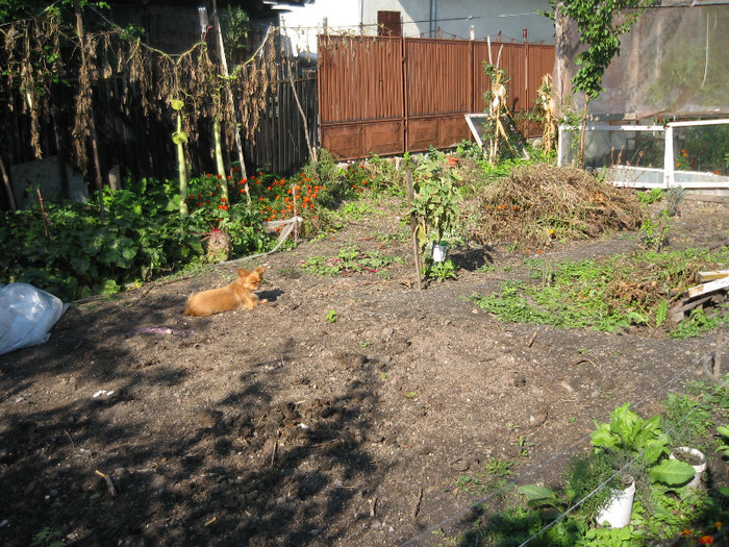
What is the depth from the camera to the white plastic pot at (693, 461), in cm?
415.2
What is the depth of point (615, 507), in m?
3.824
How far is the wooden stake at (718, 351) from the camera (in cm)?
513.3
